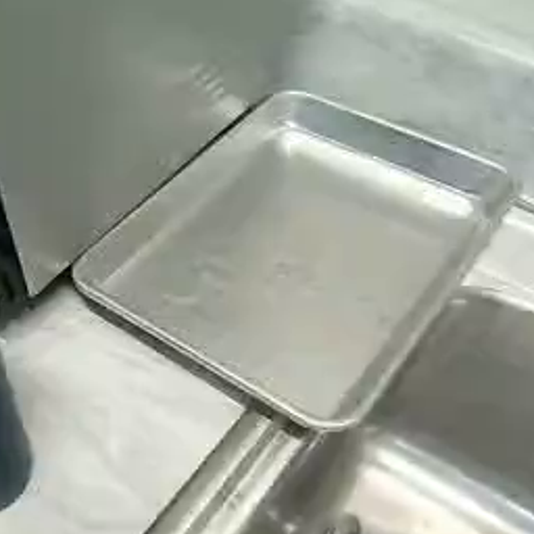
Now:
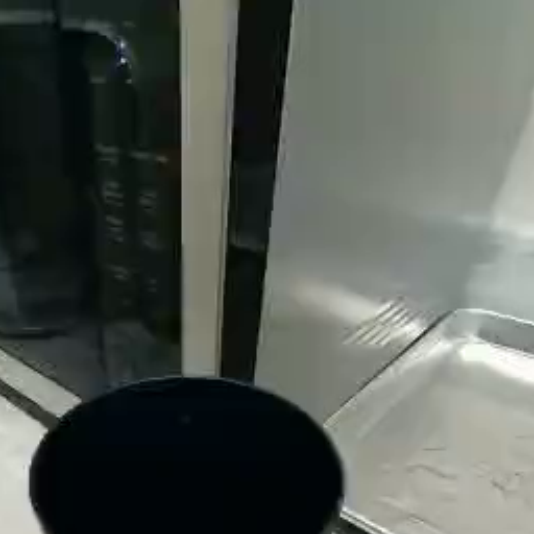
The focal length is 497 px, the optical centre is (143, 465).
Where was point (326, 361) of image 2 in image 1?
[95, 158]
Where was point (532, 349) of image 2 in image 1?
[339, 136]
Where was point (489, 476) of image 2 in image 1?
[261, 269]
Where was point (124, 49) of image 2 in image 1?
out of view
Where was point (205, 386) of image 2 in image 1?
out of view
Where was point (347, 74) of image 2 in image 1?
out of view
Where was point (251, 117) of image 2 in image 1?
out of view
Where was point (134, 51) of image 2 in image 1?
out of view
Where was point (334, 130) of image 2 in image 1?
out of view
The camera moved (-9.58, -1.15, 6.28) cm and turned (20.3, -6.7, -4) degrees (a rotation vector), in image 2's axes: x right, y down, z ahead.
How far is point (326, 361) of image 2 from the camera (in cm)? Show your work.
Match in image 1: (95, 158)
Lens distortion: small
Without the rotation = (95, 158) rotated by (-20.3, 6.7, 4) degrees = (169, 365)
Shift in x = 169 - 326 = -157 px
Pixels from centre = 169 - 143 = 26 px
Depth = (focal length × move right - pixels from centre × move ahead) / shift = (497 × (-9.58) - 26 × 6.28) / (-157) = (-4761.26 - 163.28) / (-157) = -4924.54 / (-157) = 31.4 cm
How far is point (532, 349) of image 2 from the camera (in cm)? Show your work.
Match in image 1: (339, 136)
Lens distortion: small
Without the rotation = (339, 136) rotated by (-20.3, 6.7, 4) degrees = (390, 353)
Shift in x = 390 - 532 = -142 px
Pixels from centre = 390 - 143 = 247 px
Depth = (focal length × move right - pixels from centre × move ahead) / shift = (497 × (-9.58) - 247 × 6.28) / (-142) = (-4761.26 - 1551.16) / (-142) = -6312.42 / (-142) = 44.5 cm
